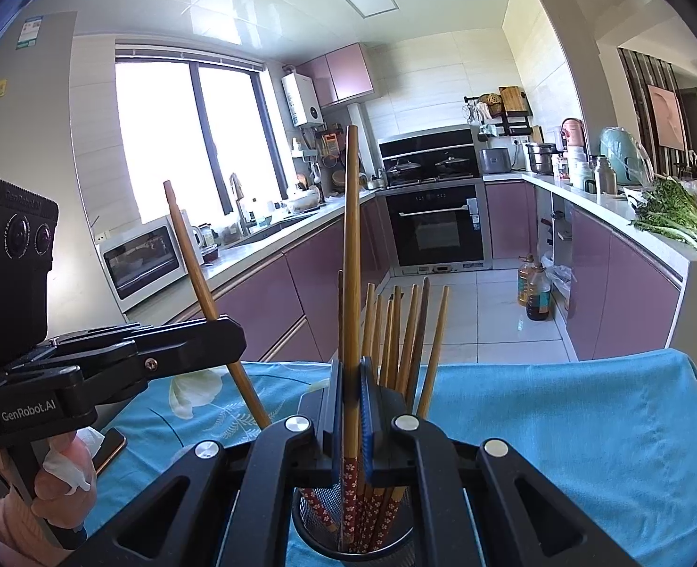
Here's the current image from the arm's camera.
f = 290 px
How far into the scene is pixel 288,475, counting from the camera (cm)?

6 cm.

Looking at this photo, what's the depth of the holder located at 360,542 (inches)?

5 in.

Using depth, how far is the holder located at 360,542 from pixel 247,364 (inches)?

15 in.

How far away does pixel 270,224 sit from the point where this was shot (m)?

1.80 m.

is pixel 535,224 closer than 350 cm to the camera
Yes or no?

Yes.

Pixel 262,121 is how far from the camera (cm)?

214 cm.

